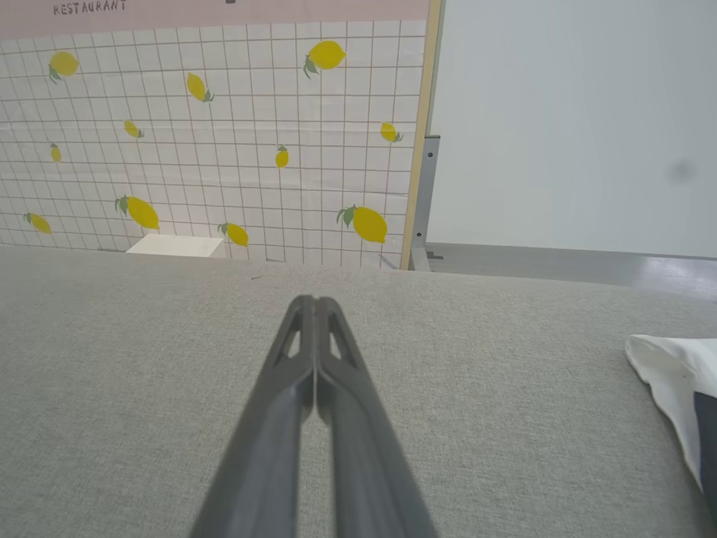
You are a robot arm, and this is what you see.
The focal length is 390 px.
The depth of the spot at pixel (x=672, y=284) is 111 cm.
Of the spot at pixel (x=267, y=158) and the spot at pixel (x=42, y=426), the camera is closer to the spot at pixel (x=42, y=426).
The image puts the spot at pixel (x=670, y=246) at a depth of 106 cm.
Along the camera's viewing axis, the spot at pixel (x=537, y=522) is 22 cm out.
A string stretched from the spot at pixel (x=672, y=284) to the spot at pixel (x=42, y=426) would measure 134 cm.
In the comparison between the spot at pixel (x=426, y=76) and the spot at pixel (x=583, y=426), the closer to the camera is the spot at pixel (x=583, y=426).
